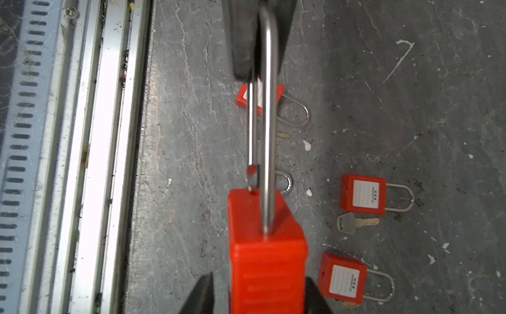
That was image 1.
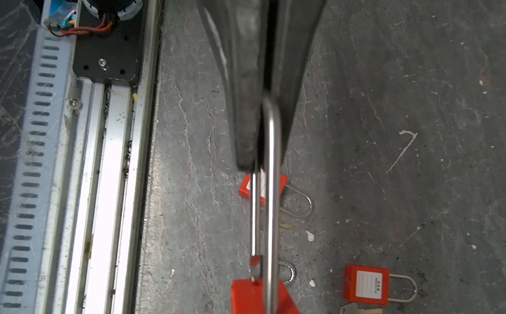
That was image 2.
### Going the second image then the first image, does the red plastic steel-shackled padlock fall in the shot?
No.

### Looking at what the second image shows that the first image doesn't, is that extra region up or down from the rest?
Up.

